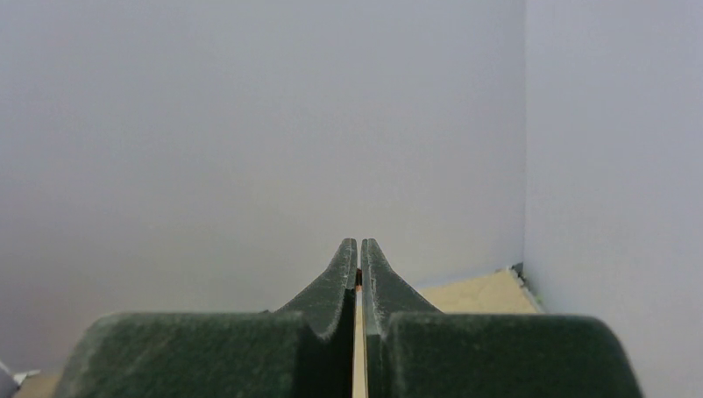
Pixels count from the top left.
Tell me: the spot at pixel (373, 214) or the spot at pixel (465, 58), which is nearer the camera? The nearer one is the spot at pixel (465, 58).
the spot at pixel (294, 152) or the spot at pixel (163, 362) nearer to camera The closer one is the spot at pixel (163, 362).
Measure the spot at pixel (644, 236) to the spot at pixel (212, 207), straight line. Use cm. Straight line: 66.8 cm.
what is distance between the spot at pixel (373, 214) and the spot at pixel (465, 58)
Use cm. About 32.2 cm, straight-line.
